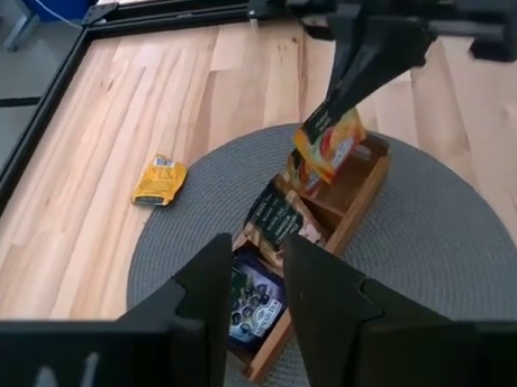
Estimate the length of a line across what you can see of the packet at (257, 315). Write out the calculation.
Real size: about 7.1 cm
Opposite edges: (255, 352), (260, 262)
Size in the image = sqrt((260 - 255)^2 + (352 - 262)^2) = 90 px
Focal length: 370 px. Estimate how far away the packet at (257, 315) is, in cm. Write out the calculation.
Depth = focal length * real size / size in the image = 370 * 7.1 / 90 = 29.2 cm
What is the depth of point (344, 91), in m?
0.28
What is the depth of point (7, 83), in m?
2.29
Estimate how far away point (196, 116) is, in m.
0.51
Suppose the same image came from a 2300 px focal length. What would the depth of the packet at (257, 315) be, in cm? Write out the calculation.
Depth = focal length * real size / size in the image = 2300 * 7.1 / 90 = 181.4 cm
